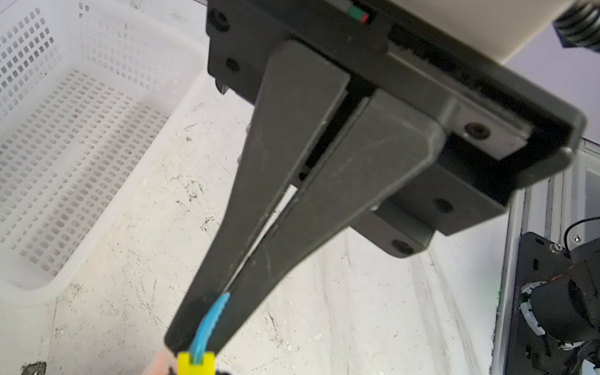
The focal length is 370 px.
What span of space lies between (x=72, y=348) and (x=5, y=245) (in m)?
0.137

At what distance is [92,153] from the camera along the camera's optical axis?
1.453 feet

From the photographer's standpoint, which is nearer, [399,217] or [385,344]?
[399,217]

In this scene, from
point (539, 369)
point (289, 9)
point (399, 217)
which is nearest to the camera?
point (289, 9)

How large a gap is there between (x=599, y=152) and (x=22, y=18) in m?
0.868

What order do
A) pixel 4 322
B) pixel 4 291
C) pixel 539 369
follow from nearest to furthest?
pixel 4 291 → pixel 4 322 → pixel 539 369

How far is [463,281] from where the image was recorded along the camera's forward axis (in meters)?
0.535

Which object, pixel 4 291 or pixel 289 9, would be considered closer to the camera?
pixel 289 9

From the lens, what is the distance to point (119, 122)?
47.7 cm

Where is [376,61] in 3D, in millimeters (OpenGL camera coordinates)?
(18, 30, -104)

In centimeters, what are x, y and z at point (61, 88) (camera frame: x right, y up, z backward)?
(-34.3, 13.5, -47.2)

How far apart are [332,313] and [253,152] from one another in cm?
39.3

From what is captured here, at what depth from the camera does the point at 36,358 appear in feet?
1.077

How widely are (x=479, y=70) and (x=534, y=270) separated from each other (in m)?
0.530

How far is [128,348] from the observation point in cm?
36.4

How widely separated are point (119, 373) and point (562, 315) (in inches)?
18.73

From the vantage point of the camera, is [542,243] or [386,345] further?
[542,243]

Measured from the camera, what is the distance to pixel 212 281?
9.4 cm

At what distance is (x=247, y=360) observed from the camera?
1.318ft

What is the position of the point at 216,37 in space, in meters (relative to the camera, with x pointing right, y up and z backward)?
(-0.027, 0.045, -0.116)

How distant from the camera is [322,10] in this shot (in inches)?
4.15

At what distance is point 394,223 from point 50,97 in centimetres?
51.1

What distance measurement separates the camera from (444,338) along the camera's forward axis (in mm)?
490
